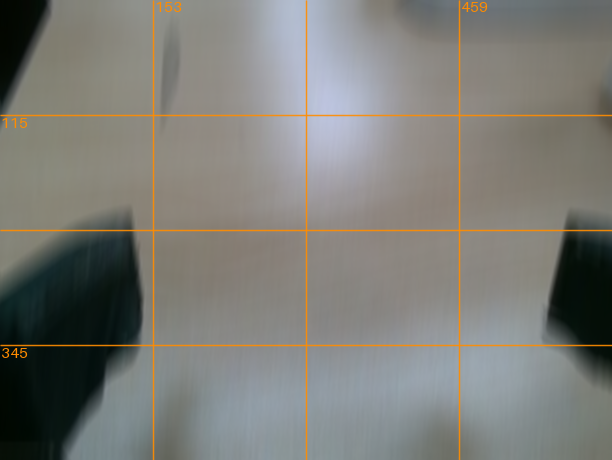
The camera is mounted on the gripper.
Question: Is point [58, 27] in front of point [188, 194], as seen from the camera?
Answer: no

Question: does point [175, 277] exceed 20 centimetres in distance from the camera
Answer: no

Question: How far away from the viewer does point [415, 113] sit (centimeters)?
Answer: ~20.8 centimetres

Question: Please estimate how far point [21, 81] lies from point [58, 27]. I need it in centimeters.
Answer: ~5.9 centimetres

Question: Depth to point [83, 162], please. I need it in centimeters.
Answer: ~16.4 centimetres

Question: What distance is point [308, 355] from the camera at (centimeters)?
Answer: ~11.9 centimetres

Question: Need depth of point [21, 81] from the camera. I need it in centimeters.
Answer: ~19.7 centimetres

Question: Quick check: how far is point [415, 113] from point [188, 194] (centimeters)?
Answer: ~12.1 centimetres

